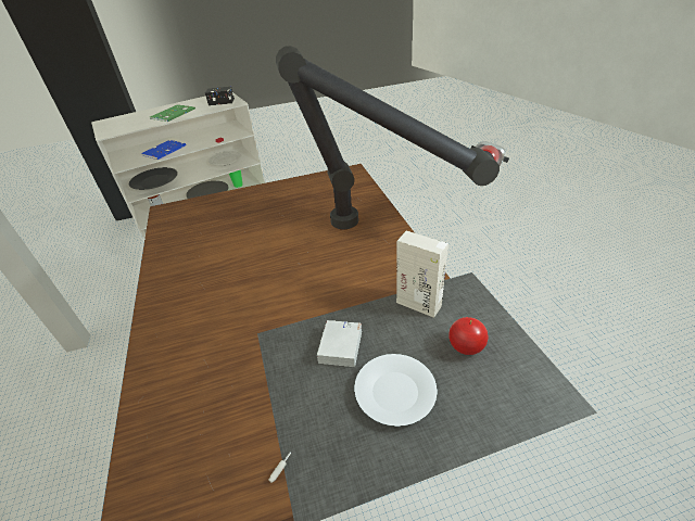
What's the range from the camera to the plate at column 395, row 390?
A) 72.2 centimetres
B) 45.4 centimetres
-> A) 72.2 centimetres
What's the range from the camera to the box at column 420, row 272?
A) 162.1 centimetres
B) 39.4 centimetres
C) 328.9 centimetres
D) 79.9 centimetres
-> D) 79.9 centimetres
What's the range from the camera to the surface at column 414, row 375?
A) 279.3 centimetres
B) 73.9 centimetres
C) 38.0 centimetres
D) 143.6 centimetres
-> B) 73.9 centimetres
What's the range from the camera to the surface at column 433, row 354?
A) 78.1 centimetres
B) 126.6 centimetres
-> A) 78.1 centimetres
